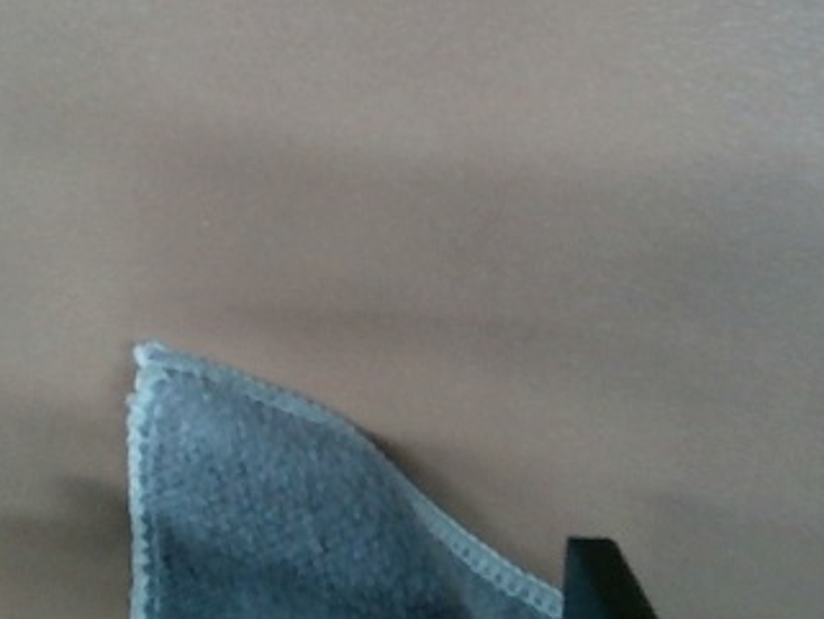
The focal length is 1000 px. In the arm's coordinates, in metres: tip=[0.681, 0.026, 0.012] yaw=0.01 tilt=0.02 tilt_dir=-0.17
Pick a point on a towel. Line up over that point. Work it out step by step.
Towel: pixel (296, 610)
Going straight down, the gripper lands at: (286, 547)
Error right in the image ≈ 0.001 m
Error up in the image ≈ -0.013 m
Image right, in the arm's axes = (cos(yaw), sin(yaw)) = (cos(0.01), sin(0.01)) = (1.000, 0.010)
Image up, in the arm's axes = (-sin(yaw), cos(yaw)) = (-0.010, 1.000)
Move = error right · image right + error up · image up = 0.001 · (1.000, 0.010) + (-0.013) · (-0.010, 1.000) = (0.001, -0.013) m
New position = tip + move = (0.681, 0.026) + (0.001, -0.013) = (0.682, 0.013) m
Length of the move = √(0.001² + (-0.013)²) = 0.013 m
Lined up already (within 0.02 m)? 0.013 < 0.02, so yes
